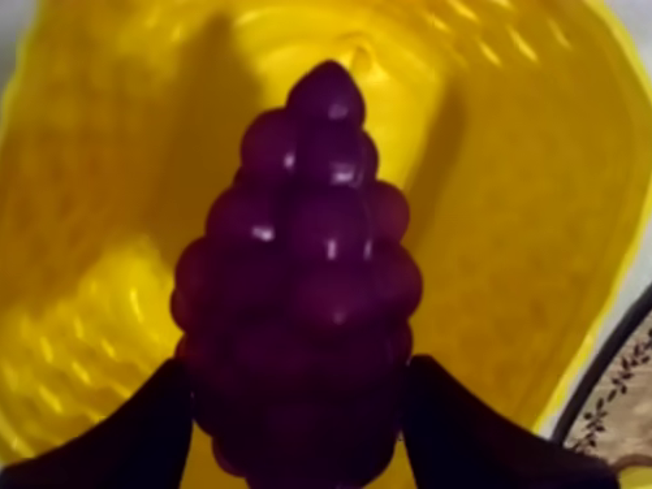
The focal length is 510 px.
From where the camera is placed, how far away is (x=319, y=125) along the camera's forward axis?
11.1 cm

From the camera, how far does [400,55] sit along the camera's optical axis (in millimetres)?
218

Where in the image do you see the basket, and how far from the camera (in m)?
(578, 156), 0.162 m

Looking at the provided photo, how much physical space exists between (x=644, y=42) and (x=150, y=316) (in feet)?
1.01

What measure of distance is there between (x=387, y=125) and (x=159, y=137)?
0.336 feet

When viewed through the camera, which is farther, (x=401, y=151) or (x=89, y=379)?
(x=401, y=151)

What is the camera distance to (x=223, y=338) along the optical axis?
109mm

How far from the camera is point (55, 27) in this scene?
4.90 inches

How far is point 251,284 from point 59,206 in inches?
3.95

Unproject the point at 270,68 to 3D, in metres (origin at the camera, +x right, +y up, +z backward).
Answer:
(-0.024, 0.079, -0.216)

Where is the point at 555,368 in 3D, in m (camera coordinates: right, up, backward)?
(0.077, -0.041, -0.152)

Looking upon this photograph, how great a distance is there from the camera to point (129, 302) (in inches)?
8.57

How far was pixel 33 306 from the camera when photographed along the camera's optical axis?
16.4 cm

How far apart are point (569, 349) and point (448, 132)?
11.4 cm

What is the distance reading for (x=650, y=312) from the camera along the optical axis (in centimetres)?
25.9

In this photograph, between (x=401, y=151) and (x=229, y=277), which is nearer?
(x=229, y=277)

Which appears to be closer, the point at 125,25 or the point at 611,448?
the point at 125,25

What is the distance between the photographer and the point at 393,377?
0.366ft
